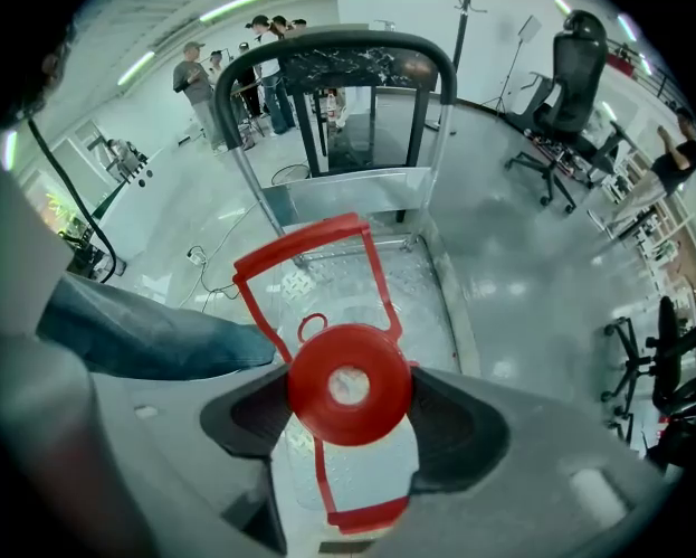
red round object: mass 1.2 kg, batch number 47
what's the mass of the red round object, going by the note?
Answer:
1.2 kg
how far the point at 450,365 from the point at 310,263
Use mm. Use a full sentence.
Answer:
The direct distance between the point at 450,365 and the point at 310,263 works out to 653 millimeters.
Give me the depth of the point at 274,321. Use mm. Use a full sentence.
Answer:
Along the camera's viewing axis, the point at 274,321 is 644 millimeters out.
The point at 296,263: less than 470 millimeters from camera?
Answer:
No
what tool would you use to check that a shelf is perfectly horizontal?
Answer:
a spirit level
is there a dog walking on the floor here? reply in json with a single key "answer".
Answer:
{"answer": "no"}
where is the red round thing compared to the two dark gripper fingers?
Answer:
the red round thing is between the two dark gripper fingers.
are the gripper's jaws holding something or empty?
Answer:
holding something
